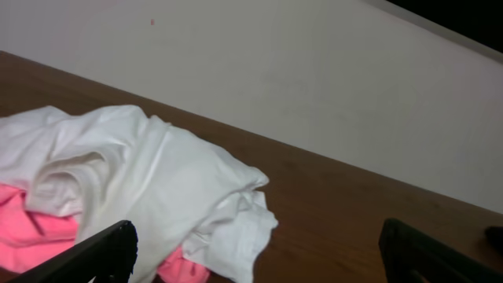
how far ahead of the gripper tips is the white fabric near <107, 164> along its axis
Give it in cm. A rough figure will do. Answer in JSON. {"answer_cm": 14}
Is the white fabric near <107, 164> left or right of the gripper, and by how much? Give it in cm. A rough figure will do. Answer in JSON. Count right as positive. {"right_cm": -14}
